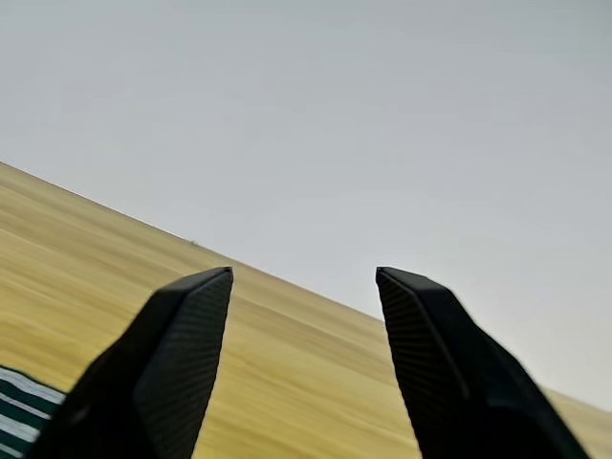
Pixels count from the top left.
Depth to the spot at [319, 259], please.
Answer: 72.5 cm
Estimate how far from the lens the spot at [533, 157] is.
Answer: 63.5 cm
How far away from the viewer does the spot at [387, 182] sit?
Answer: 67.0 cm
Of the two, the spot at [552, 410] and the spot at [306, 284], which is closest to the camera?
Answer: the spot at [552, 410]
What's the camera's distance to the spot at [407, 240]?
Answer: 69.3 cm
How far is the spot at [20, 359] from where the picture was taken?
Answer: 25.1 cm
